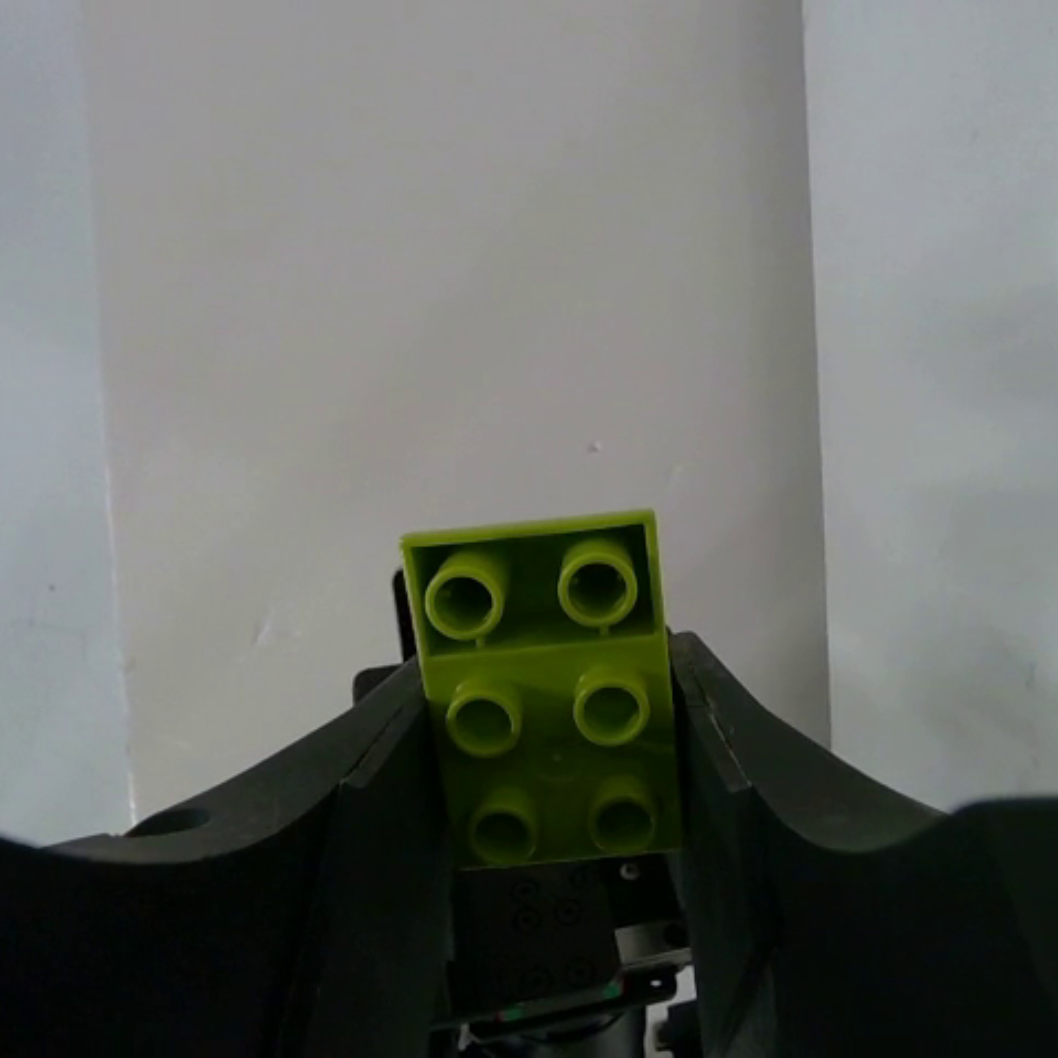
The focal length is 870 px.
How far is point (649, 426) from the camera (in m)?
0.703
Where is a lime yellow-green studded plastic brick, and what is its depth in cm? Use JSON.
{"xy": [536, 616], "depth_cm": 11.7}
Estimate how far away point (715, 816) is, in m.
0.083
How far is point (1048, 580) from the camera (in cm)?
34.7
